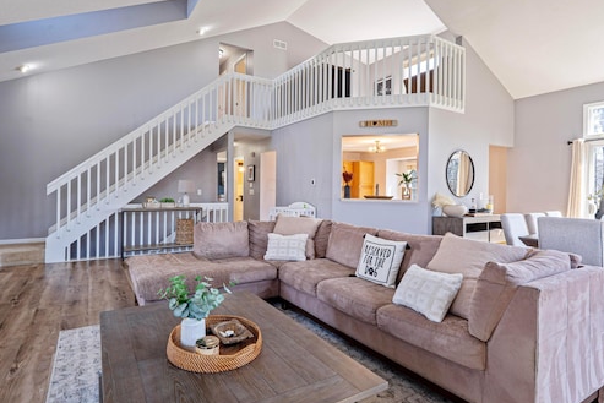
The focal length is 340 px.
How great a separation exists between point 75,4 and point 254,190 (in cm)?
573

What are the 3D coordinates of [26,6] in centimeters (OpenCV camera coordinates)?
(-318, -225, 362)

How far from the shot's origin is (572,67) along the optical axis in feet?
20.8

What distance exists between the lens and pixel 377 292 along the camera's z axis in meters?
2.75

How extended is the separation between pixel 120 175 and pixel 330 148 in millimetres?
4132

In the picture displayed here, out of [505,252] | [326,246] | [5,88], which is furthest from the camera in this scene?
[5,88]

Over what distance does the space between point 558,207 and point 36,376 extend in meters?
8.31

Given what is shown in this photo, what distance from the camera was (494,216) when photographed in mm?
6118

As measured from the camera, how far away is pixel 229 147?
6.98m

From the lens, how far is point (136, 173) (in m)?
6.04

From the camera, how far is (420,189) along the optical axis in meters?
5.88

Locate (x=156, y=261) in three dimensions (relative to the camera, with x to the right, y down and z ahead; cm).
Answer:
(-158, 64, 360)

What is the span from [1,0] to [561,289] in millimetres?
5424

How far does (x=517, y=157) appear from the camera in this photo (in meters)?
7.62

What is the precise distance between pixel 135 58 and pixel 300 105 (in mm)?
3597

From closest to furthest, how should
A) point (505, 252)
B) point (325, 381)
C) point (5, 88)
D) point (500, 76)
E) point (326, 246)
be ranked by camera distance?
point (325, 381), point (505, 252), point (326, 246), point (5, 88), point (500, 76)

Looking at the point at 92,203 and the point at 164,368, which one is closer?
the point at 164,368

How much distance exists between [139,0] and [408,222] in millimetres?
5273

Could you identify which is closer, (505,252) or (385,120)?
(505,252)

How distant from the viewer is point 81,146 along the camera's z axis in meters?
6.32

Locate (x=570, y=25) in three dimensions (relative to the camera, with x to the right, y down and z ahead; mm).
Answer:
(4093, -2726, 5531)

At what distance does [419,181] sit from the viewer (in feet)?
19.3

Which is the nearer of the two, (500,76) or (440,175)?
(440,175)
